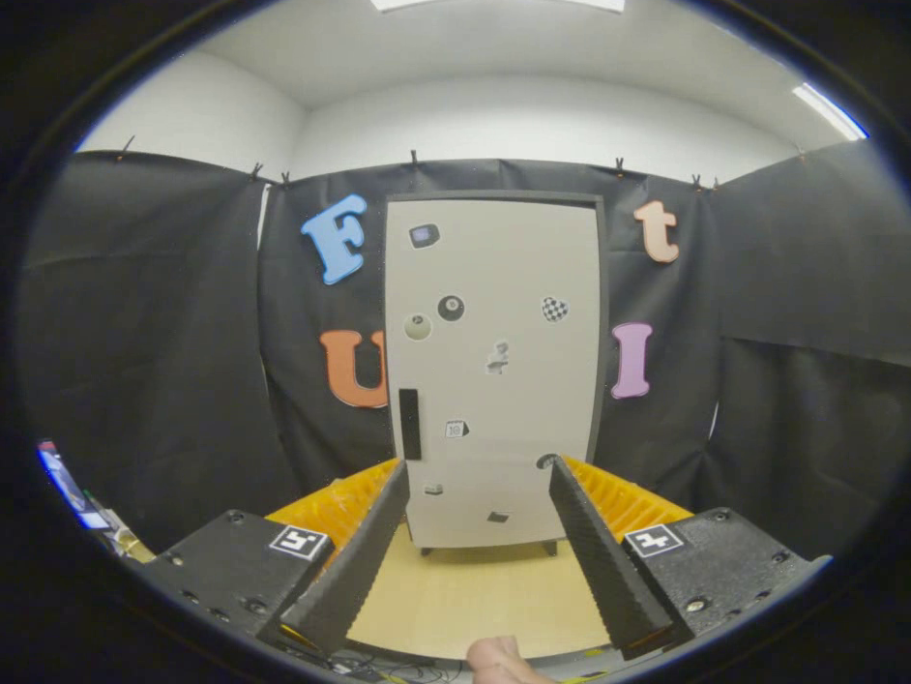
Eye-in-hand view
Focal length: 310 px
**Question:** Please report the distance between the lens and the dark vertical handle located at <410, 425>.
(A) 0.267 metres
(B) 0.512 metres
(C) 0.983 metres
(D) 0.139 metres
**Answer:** (B)

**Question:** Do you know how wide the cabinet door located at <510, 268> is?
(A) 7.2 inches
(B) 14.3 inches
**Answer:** (B)

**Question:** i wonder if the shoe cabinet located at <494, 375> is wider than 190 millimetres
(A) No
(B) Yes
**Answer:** (B)

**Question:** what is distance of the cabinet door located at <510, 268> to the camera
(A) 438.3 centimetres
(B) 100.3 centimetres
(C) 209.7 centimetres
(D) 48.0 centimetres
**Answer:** (D)

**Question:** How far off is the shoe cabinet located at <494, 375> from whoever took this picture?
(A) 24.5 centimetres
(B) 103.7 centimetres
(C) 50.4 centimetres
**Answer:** (C)

